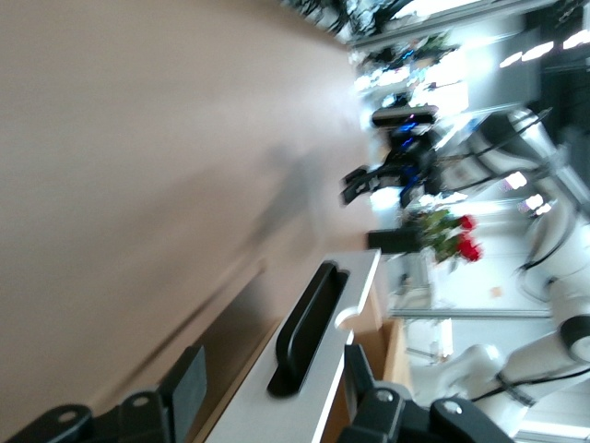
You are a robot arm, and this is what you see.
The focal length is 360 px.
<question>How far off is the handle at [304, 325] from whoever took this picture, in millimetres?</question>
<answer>326</answer>
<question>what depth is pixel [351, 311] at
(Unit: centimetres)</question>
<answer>36.9</answer>
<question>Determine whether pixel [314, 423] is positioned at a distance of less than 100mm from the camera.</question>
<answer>no</answer>
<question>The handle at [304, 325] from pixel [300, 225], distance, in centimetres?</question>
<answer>43.2</answer>
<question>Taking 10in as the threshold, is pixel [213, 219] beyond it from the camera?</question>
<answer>yes</answer>
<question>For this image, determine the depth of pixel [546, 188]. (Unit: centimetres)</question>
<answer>63.1</answer>
